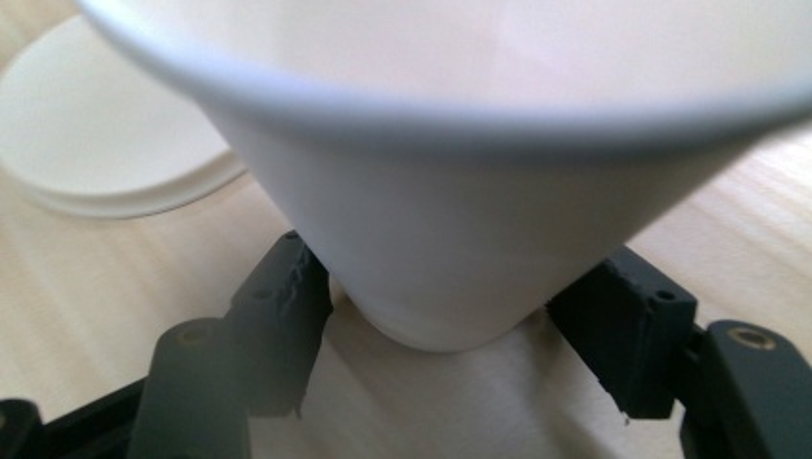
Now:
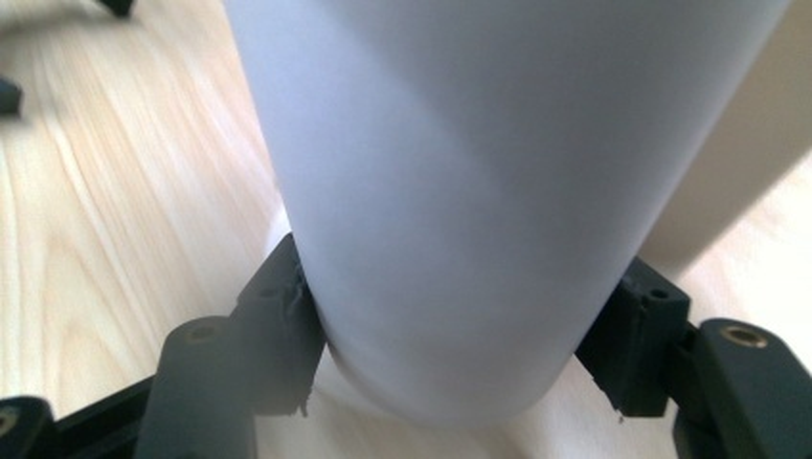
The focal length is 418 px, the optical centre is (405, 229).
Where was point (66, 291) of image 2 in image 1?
out of view
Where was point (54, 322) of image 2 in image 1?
out of view
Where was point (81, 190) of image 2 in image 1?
out of view
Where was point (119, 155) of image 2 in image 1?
out of view
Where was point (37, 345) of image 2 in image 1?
out of view
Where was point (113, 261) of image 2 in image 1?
out of view
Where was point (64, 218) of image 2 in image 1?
out of view
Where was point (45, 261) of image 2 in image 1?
out of view
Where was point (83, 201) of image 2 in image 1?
out of view
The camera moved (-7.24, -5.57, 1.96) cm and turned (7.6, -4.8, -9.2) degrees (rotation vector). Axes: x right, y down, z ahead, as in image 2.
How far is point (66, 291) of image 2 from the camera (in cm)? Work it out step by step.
Same point in image 1: out of view, so can't triangulate
Depth by eye ≈ 14.5 cm
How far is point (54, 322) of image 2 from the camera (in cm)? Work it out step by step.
Same point in image 1: out of view, so can't triangulate
Depth by eye ≈ 13.7 cm
